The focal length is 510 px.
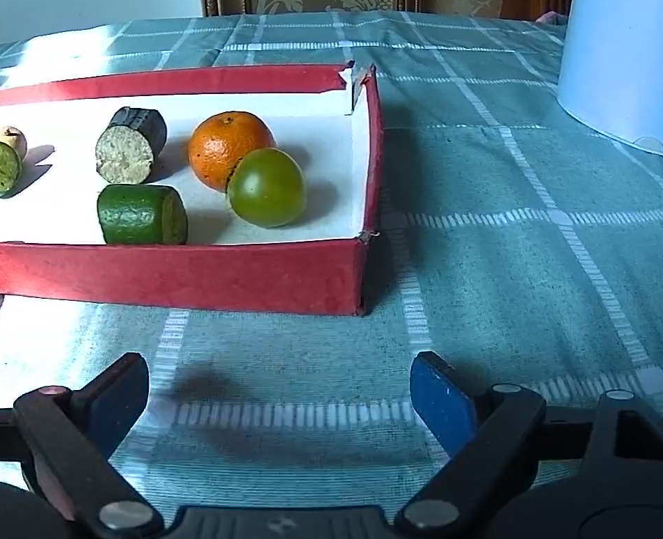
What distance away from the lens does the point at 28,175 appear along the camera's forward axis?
276mm

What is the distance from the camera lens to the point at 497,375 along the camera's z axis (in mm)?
172

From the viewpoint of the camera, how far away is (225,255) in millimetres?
172

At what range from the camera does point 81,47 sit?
528mm

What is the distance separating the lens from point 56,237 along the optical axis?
9.03 inches

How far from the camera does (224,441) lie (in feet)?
0.493

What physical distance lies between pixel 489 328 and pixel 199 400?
10.7 cm

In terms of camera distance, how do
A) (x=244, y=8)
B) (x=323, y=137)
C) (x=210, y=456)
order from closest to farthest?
1. (x=210, y=456)
2. (x=323, y=137)
3. (x=244, y=8)

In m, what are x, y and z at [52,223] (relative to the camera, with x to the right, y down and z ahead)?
(-0.142, -0.022, 0.239)

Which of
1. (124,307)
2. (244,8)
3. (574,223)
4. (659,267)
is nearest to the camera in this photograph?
(124,307)

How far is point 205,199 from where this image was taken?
25.4 cm

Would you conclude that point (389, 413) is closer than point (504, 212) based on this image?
Yes

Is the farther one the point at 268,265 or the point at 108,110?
the point at 108,110

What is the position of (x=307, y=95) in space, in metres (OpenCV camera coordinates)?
(-0.014, -0.112, 0.323)

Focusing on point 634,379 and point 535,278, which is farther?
point 535,278

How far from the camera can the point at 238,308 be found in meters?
0.190

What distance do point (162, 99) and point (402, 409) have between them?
10.43 inches

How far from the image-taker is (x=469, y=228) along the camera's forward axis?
24.0 cm

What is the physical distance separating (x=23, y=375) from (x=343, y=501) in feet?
0.397

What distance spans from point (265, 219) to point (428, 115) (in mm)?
176

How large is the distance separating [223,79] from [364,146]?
11.5cm

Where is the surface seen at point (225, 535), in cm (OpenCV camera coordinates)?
(-1.1, 3.1, 5.4)
